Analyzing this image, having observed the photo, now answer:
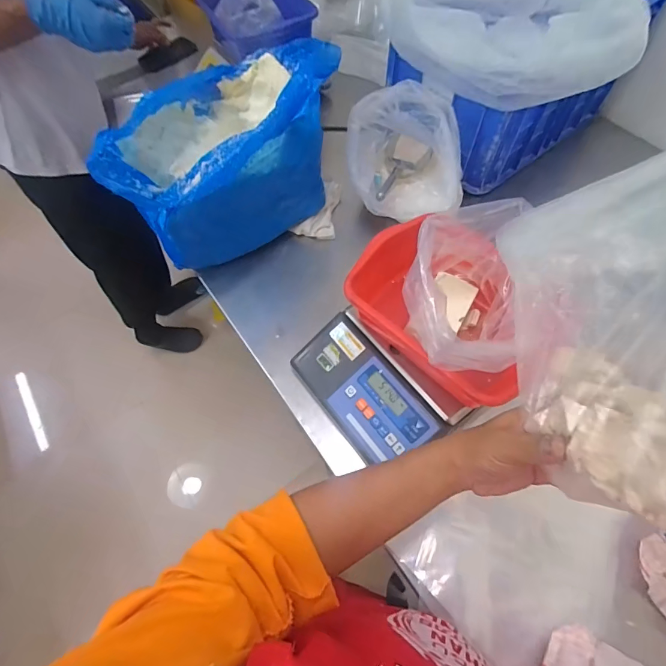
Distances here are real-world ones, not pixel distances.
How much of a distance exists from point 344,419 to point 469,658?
1.069 ft

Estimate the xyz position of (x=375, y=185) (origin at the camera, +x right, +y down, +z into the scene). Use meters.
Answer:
(0.085, -0.292, 0.761)

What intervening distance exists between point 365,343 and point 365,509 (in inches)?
11.75

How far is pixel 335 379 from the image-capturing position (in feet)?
2.037

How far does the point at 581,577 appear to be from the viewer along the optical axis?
0.518 m

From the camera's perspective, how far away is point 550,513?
0.535 metres

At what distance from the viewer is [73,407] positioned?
5.742 feet

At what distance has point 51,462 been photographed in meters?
1.611

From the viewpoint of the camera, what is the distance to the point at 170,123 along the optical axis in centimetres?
71.4

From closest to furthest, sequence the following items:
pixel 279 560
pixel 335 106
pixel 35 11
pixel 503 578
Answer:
pixel 279 560, pixel 503 578, pixel 35 11, pixel 335 106

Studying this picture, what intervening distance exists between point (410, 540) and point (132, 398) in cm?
154.6

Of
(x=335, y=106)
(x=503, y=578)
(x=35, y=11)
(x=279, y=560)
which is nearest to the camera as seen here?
(x=279, y=560)

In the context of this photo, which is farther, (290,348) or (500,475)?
(290,348)

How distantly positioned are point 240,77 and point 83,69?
19.31 inches

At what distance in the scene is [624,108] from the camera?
3.095 feet

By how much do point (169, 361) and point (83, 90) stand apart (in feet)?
3.495

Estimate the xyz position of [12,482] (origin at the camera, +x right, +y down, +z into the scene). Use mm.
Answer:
(-1284, 600, 1538)

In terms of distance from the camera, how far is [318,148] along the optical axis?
0.711m

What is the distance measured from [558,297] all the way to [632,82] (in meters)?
0.980

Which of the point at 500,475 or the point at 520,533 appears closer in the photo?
the point at 500,475

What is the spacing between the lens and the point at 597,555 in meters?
0.521

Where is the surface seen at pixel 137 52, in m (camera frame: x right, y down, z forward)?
(-0.605, -0.869, 1.187)
